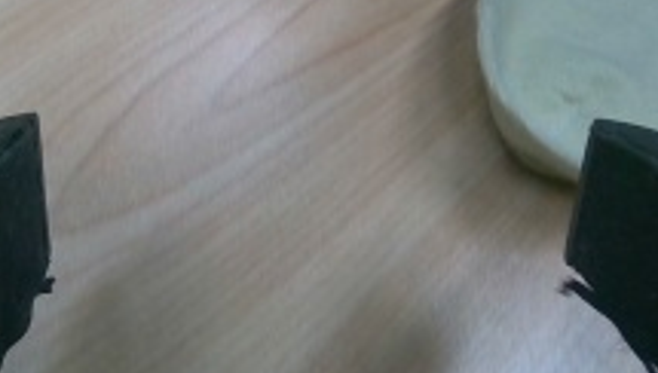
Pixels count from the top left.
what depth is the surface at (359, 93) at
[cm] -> About 14.1 cm from the camera.
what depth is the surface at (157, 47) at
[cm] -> About 13.5 cm from the camera.
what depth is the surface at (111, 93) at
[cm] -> About 12.9 cm from the camera.
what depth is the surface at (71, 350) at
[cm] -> About 10.8 cm from the camera.
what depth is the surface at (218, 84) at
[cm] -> About 13.5 cm from the camera.
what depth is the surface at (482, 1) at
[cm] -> About 14.3 cm from the camera.
